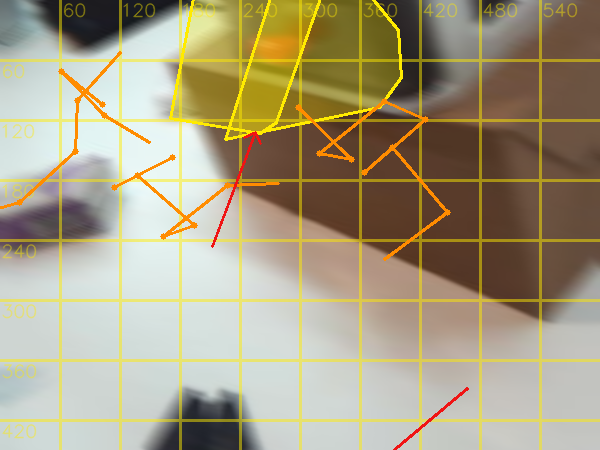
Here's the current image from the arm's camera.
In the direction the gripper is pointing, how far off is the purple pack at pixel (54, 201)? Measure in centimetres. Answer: 31 cm
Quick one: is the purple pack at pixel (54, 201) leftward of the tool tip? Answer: Yep
